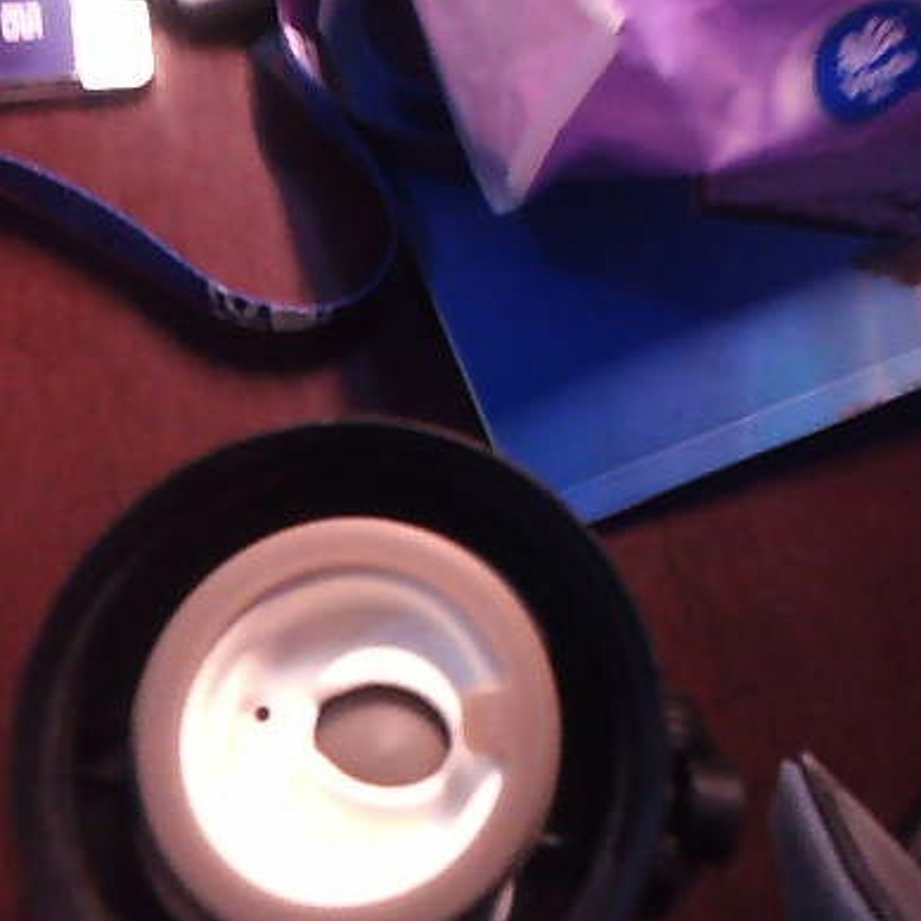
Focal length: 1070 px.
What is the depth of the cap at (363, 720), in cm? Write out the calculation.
Physical size ≈ 4.0 cm
Edge pixels: (133, 720), (557, 720)
Size in pixels = 557 - 133 = 424 px
Distance = focal length · physical size / size in pixels = 1070 · 4.0 / 424 = 10.1 cm
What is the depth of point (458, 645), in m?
0.107
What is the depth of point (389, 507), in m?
0.116
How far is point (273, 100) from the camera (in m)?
0.246
